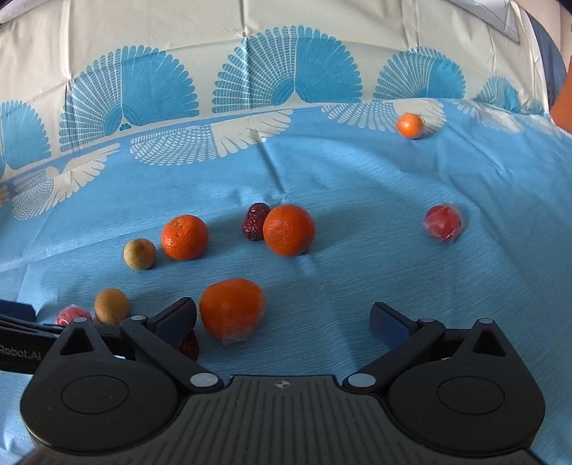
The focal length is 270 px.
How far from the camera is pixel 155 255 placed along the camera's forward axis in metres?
0.193

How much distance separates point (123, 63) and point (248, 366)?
0.467 meters

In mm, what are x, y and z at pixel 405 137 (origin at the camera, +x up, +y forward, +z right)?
(142, 320, 166)

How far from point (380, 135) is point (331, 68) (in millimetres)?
182

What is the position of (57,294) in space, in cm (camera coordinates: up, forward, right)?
(-4.8, 17.0, -20.2)

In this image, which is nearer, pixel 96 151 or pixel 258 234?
pixel 258 234

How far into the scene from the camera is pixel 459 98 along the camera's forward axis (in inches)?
17.33

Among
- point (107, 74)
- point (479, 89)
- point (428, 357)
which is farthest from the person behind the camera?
point (479, 89)

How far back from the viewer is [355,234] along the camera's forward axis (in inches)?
7.89

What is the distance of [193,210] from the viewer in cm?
23.4

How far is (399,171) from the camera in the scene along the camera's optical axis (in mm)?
248

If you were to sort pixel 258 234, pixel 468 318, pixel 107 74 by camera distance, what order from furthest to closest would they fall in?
pixel 107 74
pixel 258 234
pixel 468 318

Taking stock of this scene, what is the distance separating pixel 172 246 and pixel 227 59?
343 millimetres

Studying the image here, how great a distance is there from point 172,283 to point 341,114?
34.8 cm

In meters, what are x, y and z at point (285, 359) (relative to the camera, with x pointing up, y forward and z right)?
(-0.065, 0.136, 0.000)

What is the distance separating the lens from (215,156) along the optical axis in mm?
308

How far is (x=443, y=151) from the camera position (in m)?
0.297

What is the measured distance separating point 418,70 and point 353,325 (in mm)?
534

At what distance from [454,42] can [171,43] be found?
58.6cm

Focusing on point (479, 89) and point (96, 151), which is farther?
point (479, 89)

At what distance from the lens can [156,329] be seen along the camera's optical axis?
9.0 cm

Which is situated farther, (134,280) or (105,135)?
(105,135)

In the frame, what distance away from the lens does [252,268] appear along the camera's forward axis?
7.32 inches
